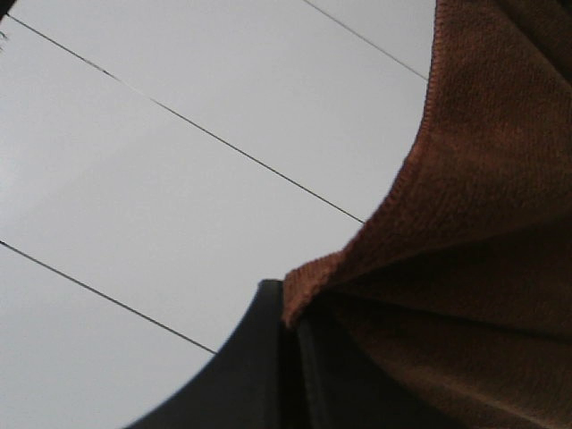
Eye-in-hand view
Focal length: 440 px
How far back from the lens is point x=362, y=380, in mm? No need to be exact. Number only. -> 72
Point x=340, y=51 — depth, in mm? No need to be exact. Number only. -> 943
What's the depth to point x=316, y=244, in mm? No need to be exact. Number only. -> 900
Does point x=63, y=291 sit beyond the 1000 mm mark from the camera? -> No.
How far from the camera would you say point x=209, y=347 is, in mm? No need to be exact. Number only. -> 828
